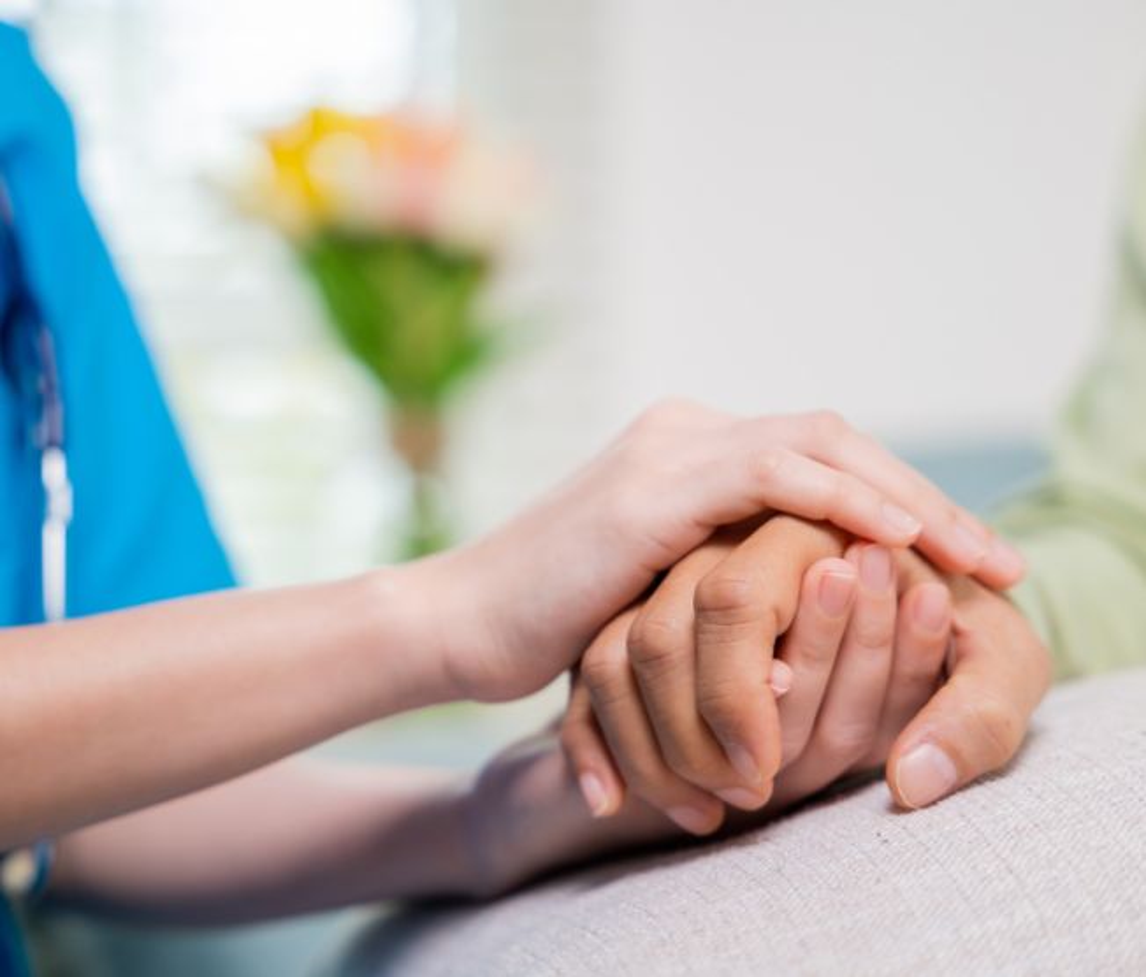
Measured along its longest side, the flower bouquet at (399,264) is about 0.4 m.
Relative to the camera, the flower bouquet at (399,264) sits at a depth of 2.1 m.
